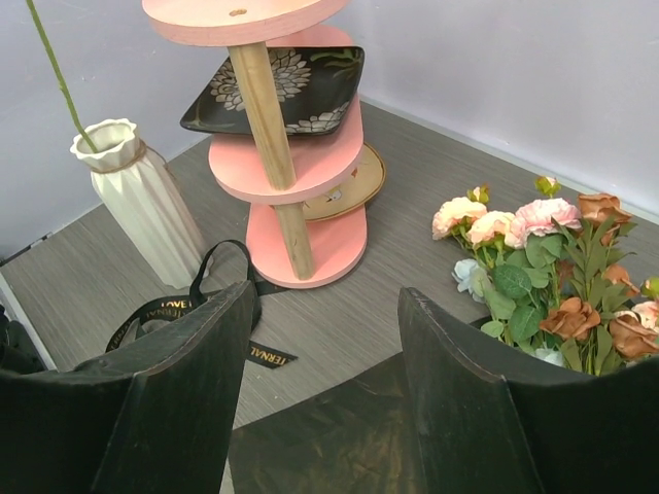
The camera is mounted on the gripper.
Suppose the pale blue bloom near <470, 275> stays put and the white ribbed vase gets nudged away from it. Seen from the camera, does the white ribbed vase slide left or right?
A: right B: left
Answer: B
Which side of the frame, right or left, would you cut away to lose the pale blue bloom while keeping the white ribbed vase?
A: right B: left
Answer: A
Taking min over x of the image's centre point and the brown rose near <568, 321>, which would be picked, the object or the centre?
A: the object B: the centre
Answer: B
